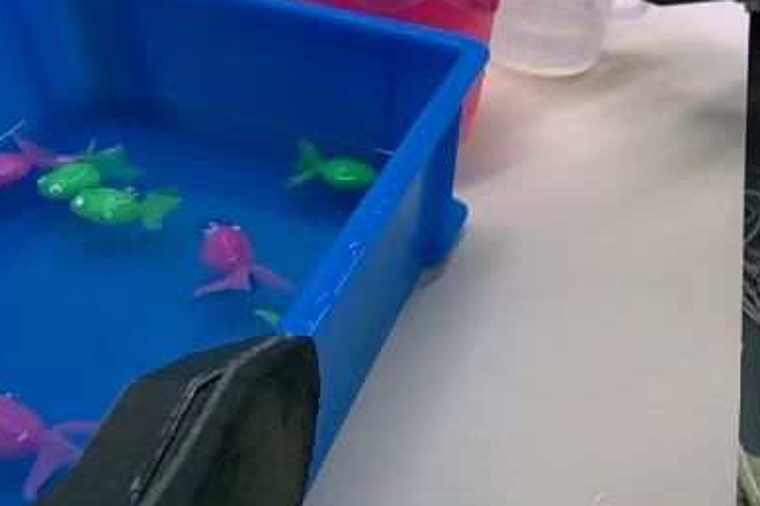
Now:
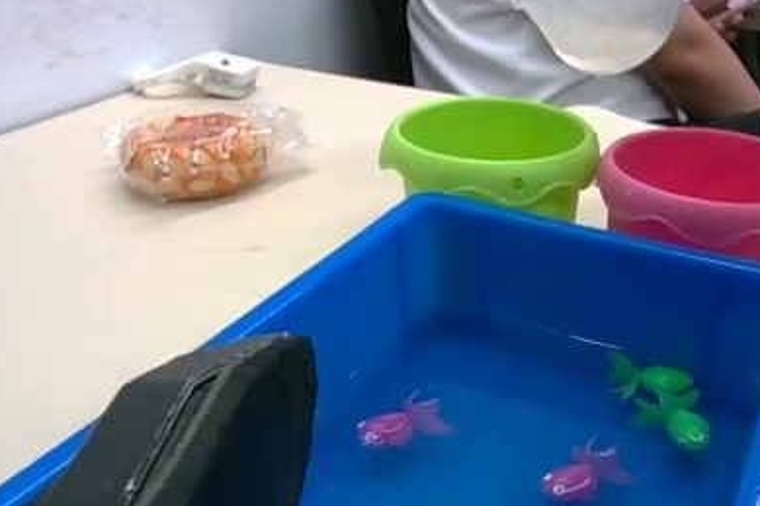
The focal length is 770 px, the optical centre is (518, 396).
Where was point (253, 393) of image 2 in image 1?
on the gripper
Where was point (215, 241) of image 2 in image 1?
out of view
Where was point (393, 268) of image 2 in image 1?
[8, 32]
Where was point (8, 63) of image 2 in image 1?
out of view
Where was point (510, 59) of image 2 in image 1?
out of view
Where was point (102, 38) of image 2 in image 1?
out of view
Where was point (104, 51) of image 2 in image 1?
out of view
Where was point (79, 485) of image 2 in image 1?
on the gripper
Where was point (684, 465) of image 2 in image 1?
hidden
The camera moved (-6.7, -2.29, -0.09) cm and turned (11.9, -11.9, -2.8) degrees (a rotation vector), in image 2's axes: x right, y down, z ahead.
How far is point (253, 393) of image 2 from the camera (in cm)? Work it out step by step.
In image 1: it moves with the camera, so can't triangulate
Estimated depth ≈ 7.4 cm
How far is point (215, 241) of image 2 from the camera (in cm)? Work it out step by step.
In image 1: out of view, so can't triangulate
Estimated depth ≈ 50.5 cm
